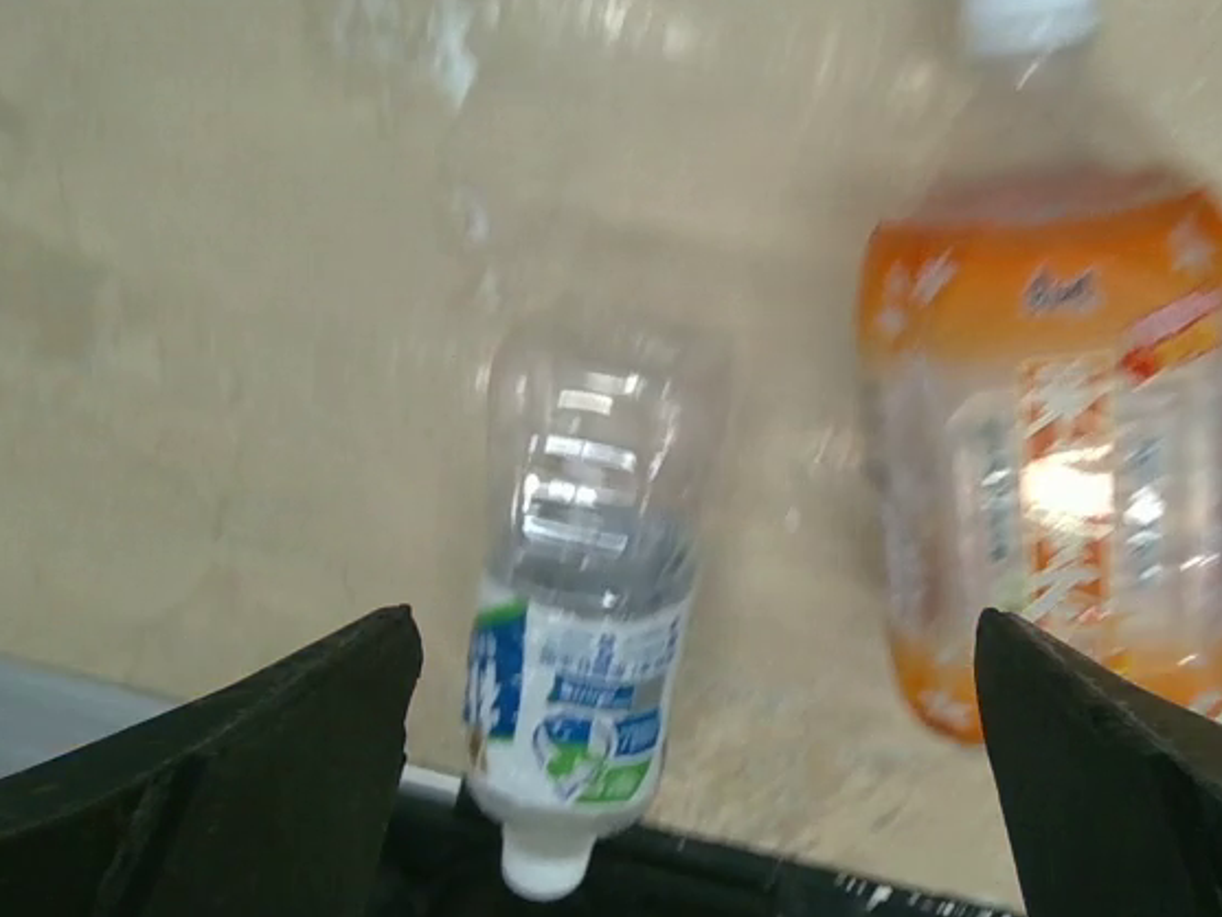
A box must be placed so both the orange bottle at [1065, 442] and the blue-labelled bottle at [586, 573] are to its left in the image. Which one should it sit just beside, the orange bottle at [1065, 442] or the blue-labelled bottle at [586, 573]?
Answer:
the orange bottle
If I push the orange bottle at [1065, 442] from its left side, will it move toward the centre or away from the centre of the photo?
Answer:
away from the centre
